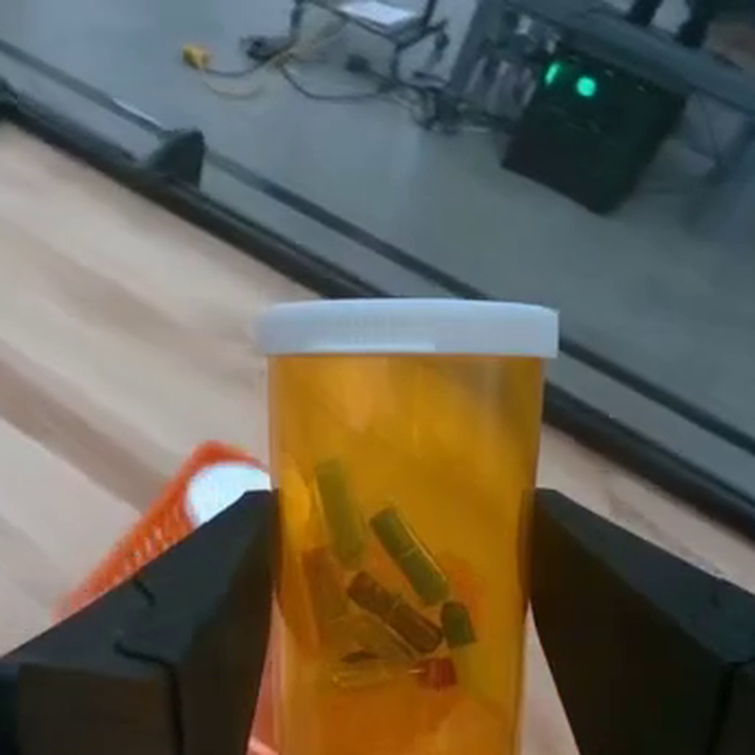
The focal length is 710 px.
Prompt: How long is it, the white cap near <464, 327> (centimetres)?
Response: 3.9 centimetres.

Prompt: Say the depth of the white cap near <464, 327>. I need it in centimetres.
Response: 8.7 centimetres.

